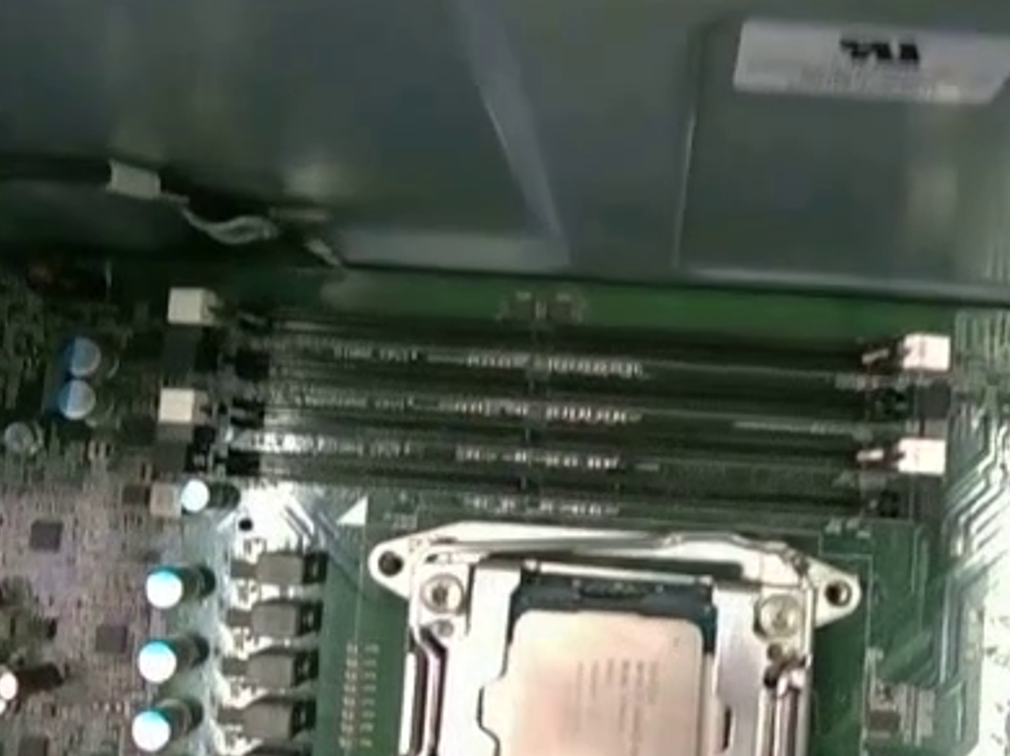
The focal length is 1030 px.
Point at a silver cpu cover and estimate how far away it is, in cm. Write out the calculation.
Location: (589, 664)
Opposite edges: (404, 702), (805, 725)
Apparent size = √((805 − 404)² + (725 − 702)²) = 402 px
Real size ≈ 8.2 cm
Depth = focal length × real size ÷ apparent size = 1030 × 8.2 ÷ 402 = 21.0 cm
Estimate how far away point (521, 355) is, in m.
0.219
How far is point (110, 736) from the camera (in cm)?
21.4
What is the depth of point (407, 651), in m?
0.211
